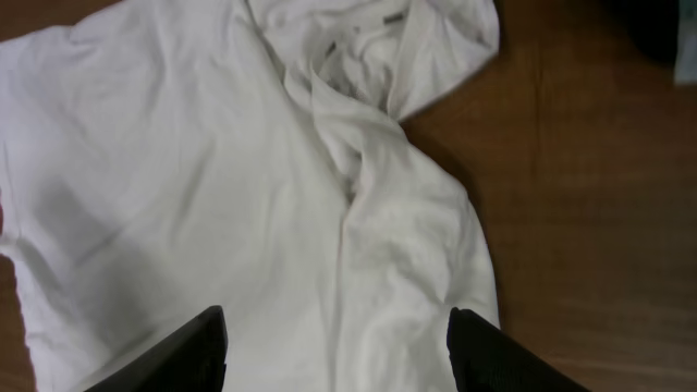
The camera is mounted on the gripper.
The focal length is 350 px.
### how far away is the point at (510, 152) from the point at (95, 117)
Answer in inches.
16.3 inches

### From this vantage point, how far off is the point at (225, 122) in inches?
12.8 inches

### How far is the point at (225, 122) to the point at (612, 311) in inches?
13.2 inches

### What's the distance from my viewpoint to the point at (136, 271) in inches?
14.6 inches

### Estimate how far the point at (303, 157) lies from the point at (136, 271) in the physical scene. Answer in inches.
9.0 inches

